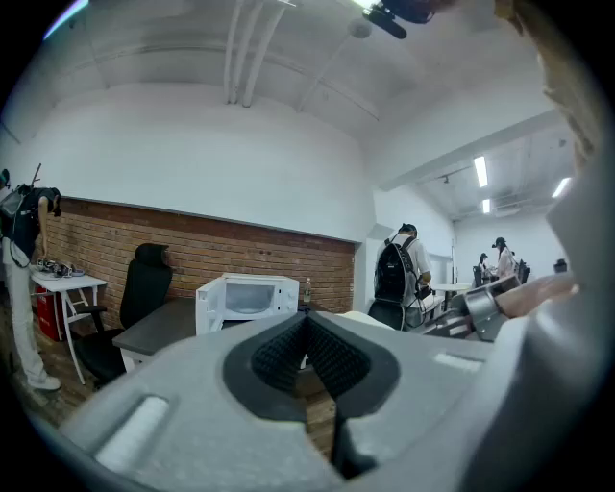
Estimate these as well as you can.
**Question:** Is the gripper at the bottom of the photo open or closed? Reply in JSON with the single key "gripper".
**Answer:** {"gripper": "open"}

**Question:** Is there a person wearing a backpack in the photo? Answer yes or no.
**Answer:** Yes

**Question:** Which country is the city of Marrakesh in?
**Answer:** Morocco

**Question:** I'd like to know how much farther pixel (x=249, y=129) is than pixel (x=195, y=263) from where the camera is. Use metres.
**Answer:** 0.187 metres

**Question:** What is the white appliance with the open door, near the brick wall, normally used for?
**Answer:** Heating food

